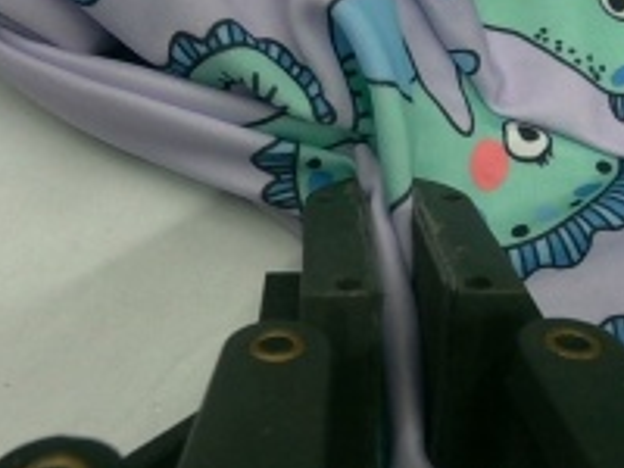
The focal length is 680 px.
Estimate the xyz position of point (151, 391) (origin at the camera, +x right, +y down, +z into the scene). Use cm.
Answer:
(-2.5, 2.4, 10.7)

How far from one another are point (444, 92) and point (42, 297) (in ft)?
0.229

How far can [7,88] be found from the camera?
0.340 ft

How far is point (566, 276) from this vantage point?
0.324ft

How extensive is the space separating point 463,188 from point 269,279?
3.2 centimetres

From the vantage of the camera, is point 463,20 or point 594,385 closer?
point 594,385

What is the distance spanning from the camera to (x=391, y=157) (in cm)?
9.2

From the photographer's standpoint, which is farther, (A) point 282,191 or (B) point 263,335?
(A) point 282,191

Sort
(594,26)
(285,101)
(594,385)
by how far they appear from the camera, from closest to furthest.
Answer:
(594,385), (285,101), (594,26)

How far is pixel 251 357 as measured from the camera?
69mm

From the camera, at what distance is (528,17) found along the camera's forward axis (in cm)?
11.5

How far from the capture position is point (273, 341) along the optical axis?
0.072 m

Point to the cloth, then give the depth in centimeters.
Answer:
[541, 20], 11.6 centimeters

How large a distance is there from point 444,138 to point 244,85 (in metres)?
0.030

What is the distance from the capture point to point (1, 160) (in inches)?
4.32

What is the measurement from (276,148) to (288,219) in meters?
0.011

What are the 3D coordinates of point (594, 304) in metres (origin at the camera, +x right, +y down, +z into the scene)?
(0.041, 0.010, 0.099)

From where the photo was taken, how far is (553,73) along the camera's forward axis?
113 millimetres
